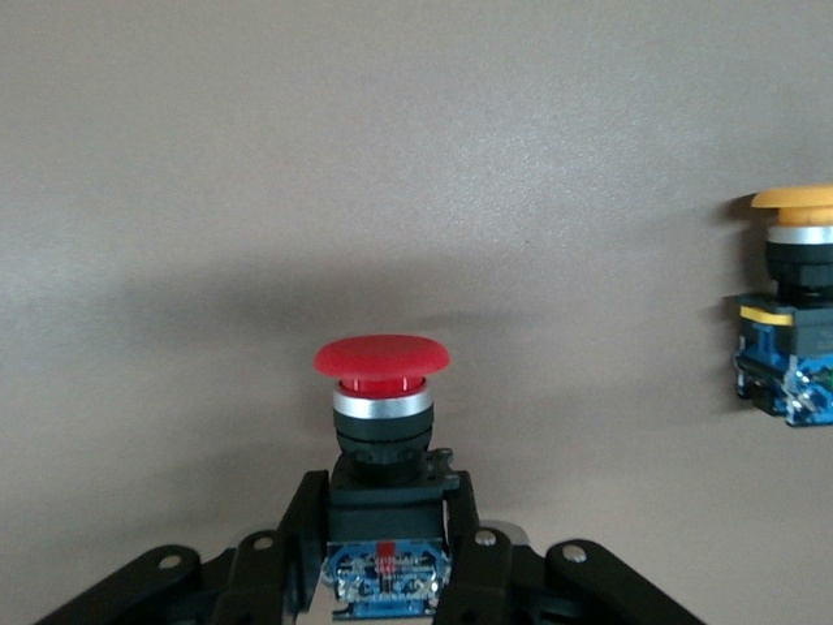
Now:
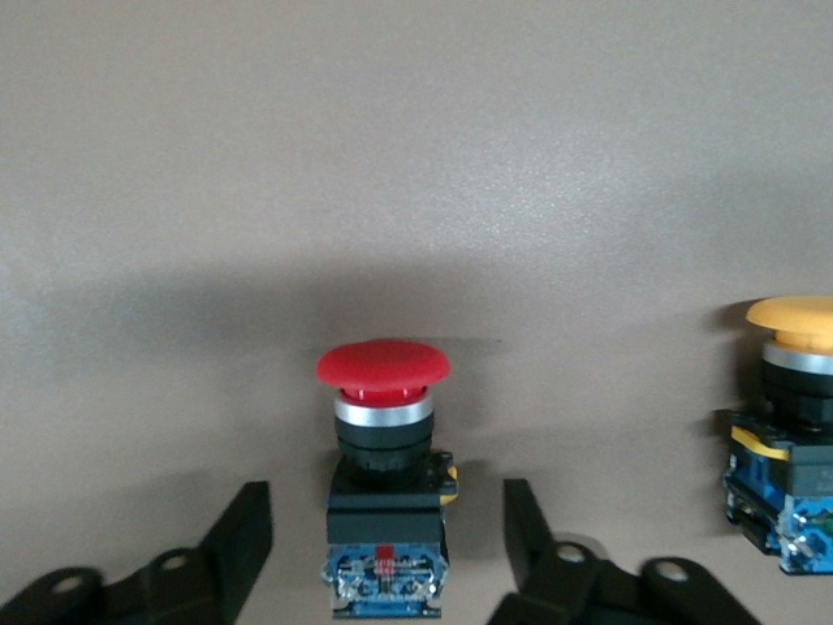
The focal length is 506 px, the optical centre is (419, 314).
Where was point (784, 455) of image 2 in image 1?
[787, 320]
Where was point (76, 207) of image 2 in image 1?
[141, 134]
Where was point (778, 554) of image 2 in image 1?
[785, 414]
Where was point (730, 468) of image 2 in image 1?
[740, 348]
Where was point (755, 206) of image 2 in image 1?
[757, 105]
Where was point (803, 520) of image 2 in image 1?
[805, 379]
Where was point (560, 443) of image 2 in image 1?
[585, 332]
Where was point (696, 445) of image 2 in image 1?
[709, 330]
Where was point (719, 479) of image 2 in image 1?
[730, 361]
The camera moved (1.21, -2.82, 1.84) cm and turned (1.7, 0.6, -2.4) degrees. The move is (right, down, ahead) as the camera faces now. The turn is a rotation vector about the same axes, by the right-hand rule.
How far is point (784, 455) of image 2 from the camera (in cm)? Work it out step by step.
In image 1: (787, 320)
Lens distortion: small
Corrected for the turn = (787, 320) rotated by (-1.7, -0.6, 2.4) degrees = (779, 350)
Shift in y = 350 - 455 = -105 px
Pixels from centre = 350 - 314 = 36 px
Depth = (focal length * move down - pixels from centre * move ahead) / shift = (506 * (-2.82) - 36 * 1.84) / (-105) = (-1426.92 - 66.24) / (-105) = -1493.16 / (-105) = 14.2 cm
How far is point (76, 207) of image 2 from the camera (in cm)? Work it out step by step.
In image 1: (141, 134)
Lens distortion: small
Corrected for the turn = (141, 134) rotated by (-1.7, -0.6, 2.4) degrees = (144, 138)
Shift in y = 138 - 207 = -69 px
Pixels from centre = 138 - 314 = -176 px
Depth = (focal length * move down - pixels from centre * move ahead) / shift = (506 * (-2.82) - (-176) * 1.84) / (-69) = (-1426.92 - (-323.84)) / (-69) = -1103.08 / (-69) = 16.0 cm
